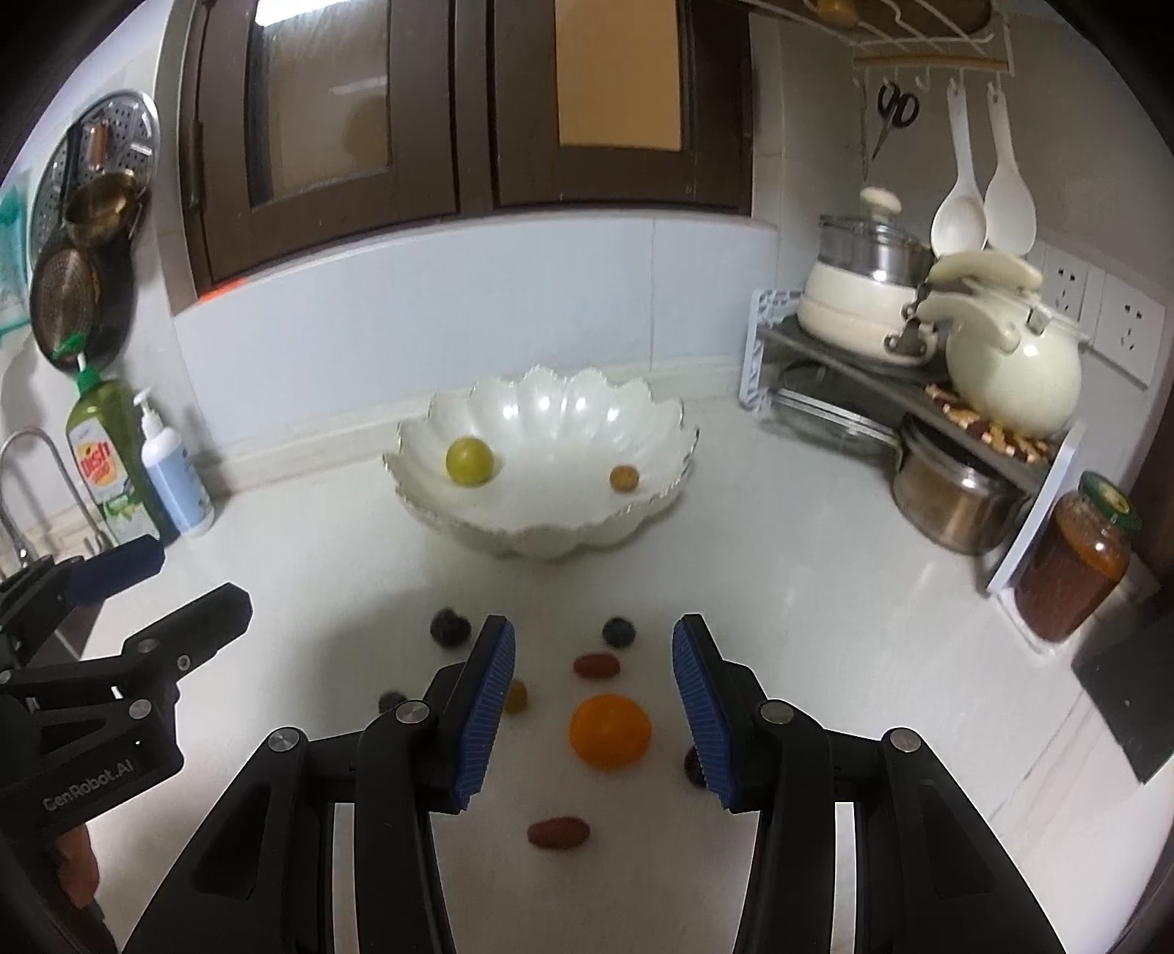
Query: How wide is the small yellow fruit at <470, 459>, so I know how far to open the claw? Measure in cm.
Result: Around 4.8 cm, I'd say.
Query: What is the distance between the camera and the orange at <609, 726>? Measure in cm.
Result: Roughly 22.0 cm.
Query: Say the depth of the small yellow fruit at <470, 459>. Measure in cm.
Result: Roughly 41.9 cm.
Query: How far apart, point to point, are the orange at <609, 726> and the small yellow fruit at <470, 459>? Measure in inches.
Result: Just about 11.2 in.
